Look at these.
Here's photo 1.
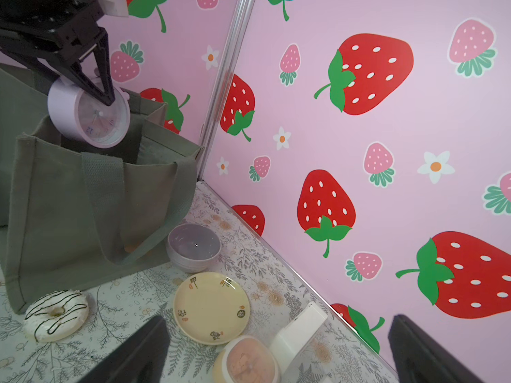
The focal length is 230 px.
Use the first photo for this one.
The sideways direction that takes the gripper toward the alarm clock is left.
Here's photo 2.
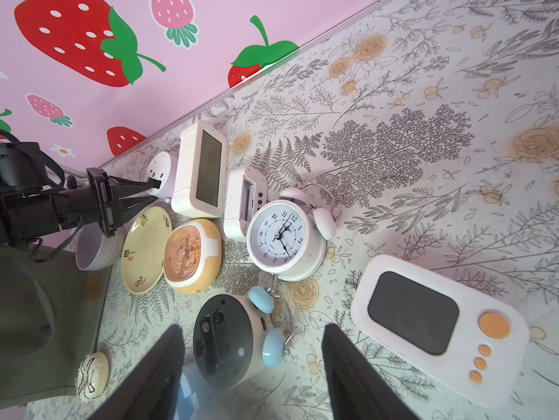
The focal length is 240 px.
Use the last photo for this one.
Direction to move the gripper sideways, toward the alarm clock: left.
